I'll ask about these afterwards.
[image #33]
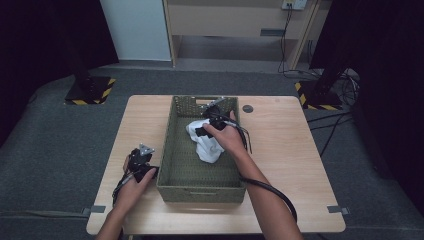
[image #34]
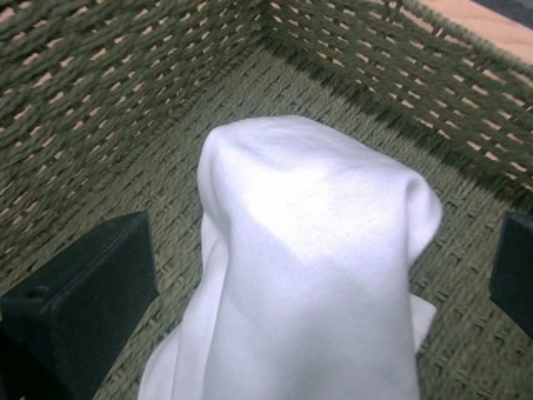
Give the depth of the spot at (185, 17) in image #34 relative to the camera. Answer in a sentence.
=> The depth is 19.1 cm.
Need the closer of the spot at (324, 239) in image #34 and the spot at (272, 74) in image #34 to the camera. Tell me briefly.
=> Going with the spot at (324, 239) in image #34.
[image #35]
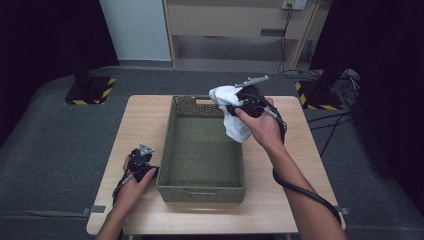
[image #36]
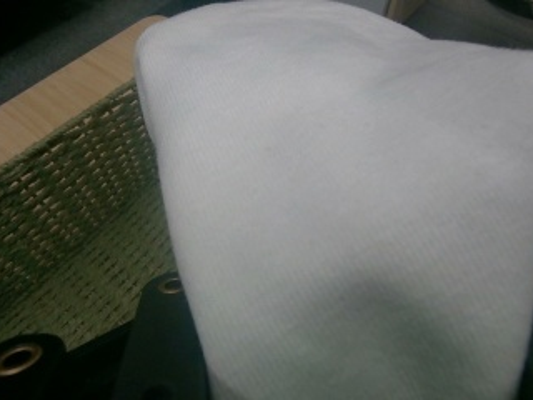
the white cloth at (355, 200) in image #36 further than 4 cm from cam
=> Yes.
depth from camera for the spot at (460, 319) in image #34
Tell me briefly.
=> Approximately 17.6 cm.
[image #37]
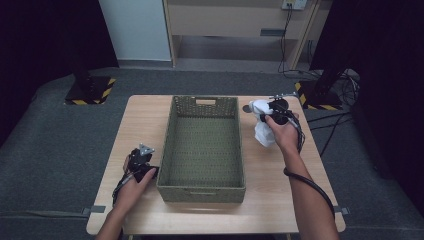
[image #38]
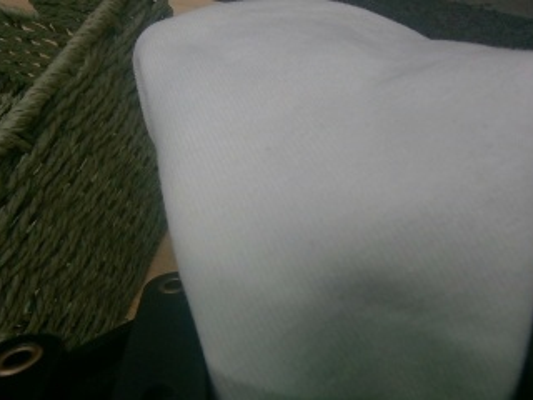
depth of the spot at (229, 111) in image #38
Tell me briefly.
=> 6.2 cm from the camera.
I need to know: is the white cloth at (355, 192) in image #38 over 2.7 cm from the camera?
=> Yes.
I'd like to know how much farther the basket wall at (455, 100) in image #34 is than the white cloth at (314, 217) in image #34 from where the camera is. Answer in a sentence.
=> It's 6.8 cm deeper.
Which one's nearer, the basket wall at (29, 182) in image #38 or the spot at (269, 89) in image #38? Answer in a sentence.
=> The spot at (269, 89) in image #38 is nearer.
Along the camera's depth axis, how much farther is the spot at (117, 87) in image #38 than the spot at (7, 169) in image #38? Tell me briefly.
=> 3.5 cm, approximately.
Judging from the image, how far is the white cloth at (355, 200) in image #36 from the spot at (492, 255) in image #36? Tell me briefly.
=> approx 2.2 cm
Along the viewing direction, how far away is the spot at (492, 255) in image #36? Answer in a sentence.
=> The spot at (492, 255) in image #36 sits about 5.1 cm away.
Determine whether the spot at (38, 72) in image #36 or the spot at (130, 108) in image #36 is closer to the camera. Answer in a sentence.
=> The spot at (130, 108) in image #36 is nearer.
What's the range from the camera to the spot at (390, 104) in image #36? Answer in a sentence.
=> The depth is 5.7 cm.
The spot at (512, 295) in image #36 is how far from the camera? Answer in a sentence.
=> The depth is 5.3 cm.
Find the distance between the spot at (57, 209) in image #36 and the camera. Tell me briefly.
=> About 30.4 cm from the camera.
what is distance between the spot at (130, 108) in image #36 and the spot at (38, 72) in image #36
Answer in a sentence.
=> The distance is about 145.5 cm.
